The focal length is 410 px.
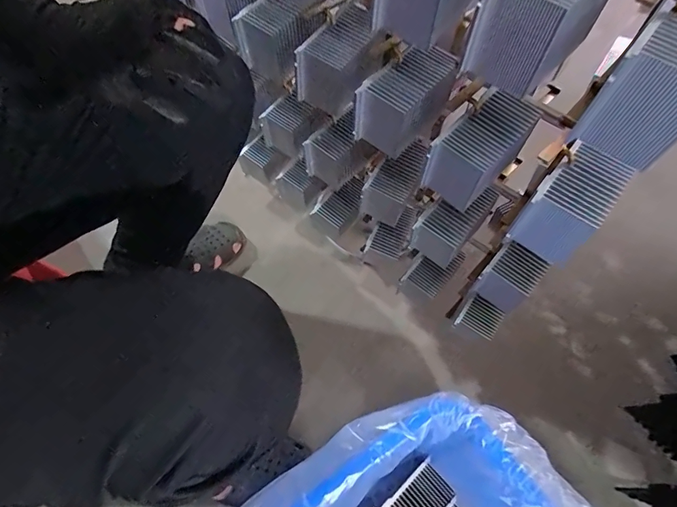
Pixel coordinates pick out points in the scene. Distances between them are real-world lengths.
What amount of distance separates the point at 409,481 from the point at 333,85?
0.504 metres

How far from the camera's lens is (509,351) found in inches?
29.02

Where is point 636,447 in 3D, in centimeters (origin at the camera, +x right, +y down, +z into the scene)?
(44.6, 29.0, 61.2)

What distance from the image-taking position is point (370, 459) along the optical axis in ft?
1.255

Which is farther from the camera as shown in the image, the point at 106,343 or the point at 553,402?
the point at 553,402

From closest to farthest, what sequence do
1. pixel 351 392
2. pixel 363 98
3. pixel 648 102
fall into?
1. pixel 648 102
2. pixel 363 98
3. pixel 351 392

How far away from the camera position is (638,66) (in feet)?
0.698

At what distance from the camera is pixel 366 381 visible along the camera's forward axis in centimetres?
63.5

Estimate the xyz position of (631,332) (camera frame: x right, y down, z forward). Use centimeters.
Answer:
(51.1, 13.8, 71.3)

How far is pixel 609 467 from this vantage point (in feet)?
2.023

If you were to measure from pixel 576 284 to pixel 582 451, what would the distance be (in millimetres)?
296

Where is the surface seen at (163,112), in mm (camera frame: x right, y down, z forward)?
(-151, -122, 354)

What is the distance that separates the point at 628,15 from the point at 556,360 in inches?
21.55

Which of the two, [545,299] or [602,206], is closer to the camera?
[602,206]

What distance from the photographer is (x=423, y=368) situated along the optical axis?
66.9cm

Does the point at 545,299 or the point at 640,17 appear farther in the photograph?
the point at 545,299

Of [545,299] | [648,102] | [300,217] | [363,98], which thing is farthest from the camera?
[300,217]

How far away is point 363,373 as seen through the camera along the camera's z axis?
2.107 ft

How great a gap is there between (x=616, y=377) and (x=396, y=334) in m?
0.363

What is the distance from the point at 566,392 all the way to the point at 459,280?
0.856ft

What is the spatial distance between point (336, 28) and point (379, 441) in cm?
42.0

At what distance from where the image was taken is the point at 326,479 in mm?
387

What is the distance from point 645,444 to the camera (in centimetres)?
61.2
